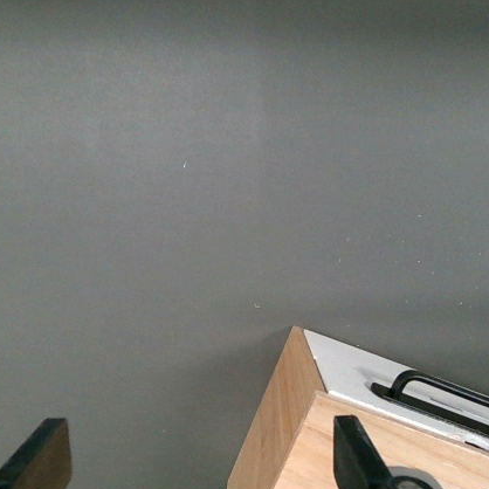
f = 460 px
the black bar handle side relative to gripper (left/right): right
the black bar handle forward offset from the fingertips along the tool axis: 11.0 in
